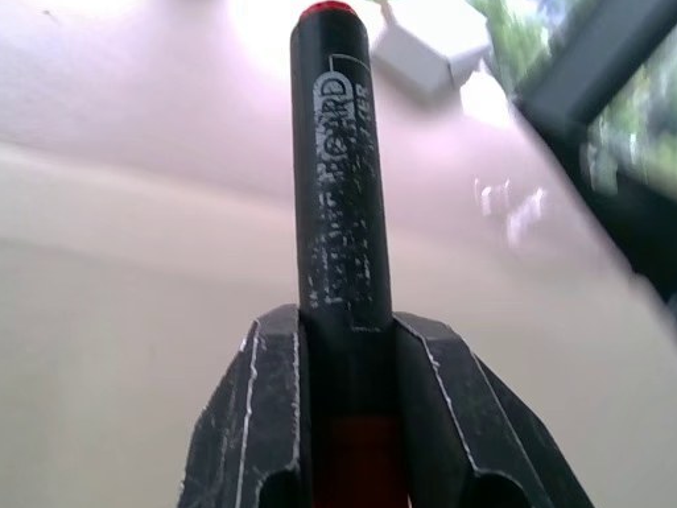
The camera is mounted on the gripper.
Query: Please compare point (x=507, y=425) and point (x=392, y=350) and say which is nearer to the camera.
Result: point (x=507, y=425)
Query: Q: distance between point (x=392, y=350) and point (x=507, y=425)? A rough figure will do. Spell it out.
Result: twenty-six millimetres
Query: What depth would a depth sensor at the camera report for point (x=454, y=339)? A rough figure will do. Spell it out.
Result: eighty-one millimetres
Query: Using depth, how far is point (x=421, y=491) from point (x=252, y=364)? A rough figure will do. Spell it out.
Result: thirty millimetres
Query: How far is point (x=421, y=491) from me, looking through this camera? A rough figure will do. Spell it out.
Result: seventy-three millimetres
Query: distance camera point (x=252, y=364)
A rough figure will do. Spell it out.
Result: seventy-three millimetres
Query: Let me know the depth of point (x=374, y=293). A rough figure will do. Spell it out.
Result: ninety millimetres
